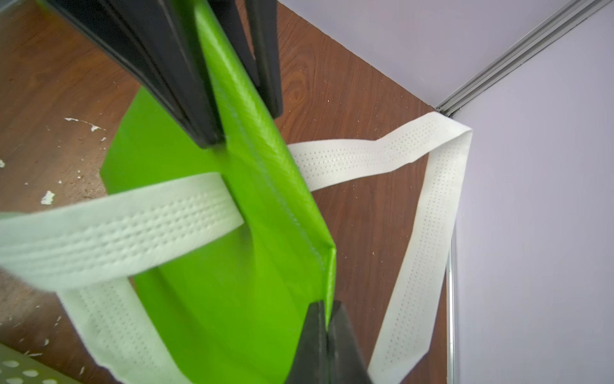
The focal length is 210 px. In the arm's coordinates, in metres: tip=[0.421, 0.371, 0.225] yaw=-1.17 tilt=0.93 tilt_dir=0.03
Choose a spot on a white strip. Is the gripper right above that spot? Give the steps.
White strip: pixel (82, 244)
Where the gripper would land: (315, 315)
Offset right in the image ≈ -0.081 m
Offset up in the image ≈ 0.020 m
Image right, in the arm's axes = (cos(yaw), sin(yaw)) = (cos(-1.17), sin(-1.17)) = (0.390, -0.921)
Image up, in the arm's axes = (-sin(yaw), cos(yaw)) = (0.921, 0.390)
Move = offset right × image right + offset up × image up = -0.081 × (0.390, -0.921) + 0.020 × (0.921, 0.390) = (-0.013, 0.082) m
New position = tip + move = (0.421, 0.371) + (-0.013, 0.082) = (0.408, 0.453) m
Length of the move = √((-0.013)² + 0.082²) = 0.083 m
Lined up (within 0.02 m)? 0.083 ≥ 0.02, so no
